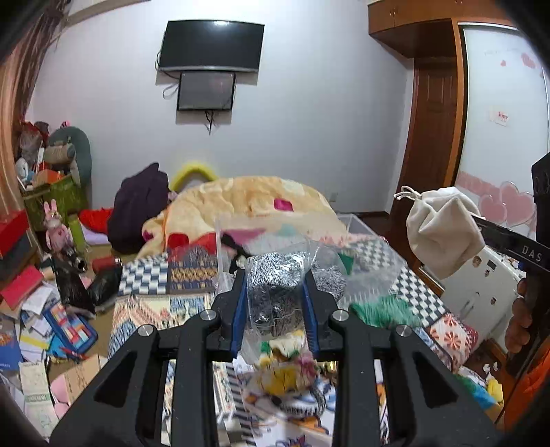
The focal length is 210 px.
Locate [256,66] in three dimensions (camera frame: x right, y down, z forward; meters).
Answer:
(-0.135, -1.129, 1.233)

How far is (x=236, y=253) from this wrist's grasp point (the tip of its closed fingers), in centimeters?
16.5

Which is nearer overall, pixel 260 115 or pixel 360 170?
pixel 260 115

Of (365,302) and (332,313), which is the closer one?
(332,313)

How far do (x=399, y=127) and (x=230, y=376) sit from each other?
102.72 inches

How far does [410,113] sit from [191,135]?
90.26 inches

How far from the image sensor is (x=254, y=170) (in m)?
1.673

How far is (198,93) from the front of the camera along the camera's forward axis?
1194mm

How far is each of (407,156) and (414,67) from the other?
1.155 meters

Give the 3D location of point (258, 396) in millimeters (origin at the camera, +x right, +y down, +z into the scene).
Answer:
(-18, 178, 161)

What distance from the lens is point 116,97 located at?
1015 mm

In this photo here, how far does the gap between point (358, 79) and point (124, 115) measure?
6.627 feet

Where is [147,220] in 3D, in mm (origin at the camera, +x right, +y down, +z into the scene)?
(-484, -6, 698)

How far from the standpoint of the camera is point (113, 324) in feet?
0.651

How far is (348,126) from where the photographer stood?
1.741 m

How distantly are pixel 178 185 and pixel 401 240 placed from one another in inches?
88.96

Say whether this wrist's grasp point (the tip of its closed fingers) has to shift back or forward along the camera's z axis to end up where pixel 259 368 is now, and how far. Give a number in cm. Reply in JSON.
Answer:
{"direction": "forward", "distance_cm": 5.4}

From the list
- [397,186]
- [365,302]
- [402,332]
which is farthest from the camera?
[397,186]

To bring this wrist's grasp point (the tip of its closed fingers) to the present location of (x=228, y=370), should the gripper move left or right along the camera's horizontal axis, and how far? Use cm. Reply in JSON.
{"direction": "left", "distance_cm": 5.1}

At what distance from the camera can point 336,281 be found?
0.421 feet

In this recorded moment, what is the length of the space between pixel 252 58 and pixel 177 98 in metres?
0.608

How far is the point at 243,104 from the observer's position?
139.7 cm

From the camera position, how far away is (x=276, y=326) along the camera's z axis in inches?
4.44

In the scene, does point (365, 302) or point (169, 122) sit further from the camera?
point (169, 122)

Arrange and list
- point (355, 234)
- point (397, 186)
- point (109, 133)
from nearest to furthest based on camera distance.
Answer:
1. point (355, 234)
2. point (109, 133)
3. point (397, 186)

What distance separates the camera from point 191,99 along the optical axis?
119.8 centimetres

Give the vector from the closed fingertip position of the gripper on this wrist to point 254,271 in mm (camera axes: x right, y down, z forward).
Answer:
(-11, -8, -16)
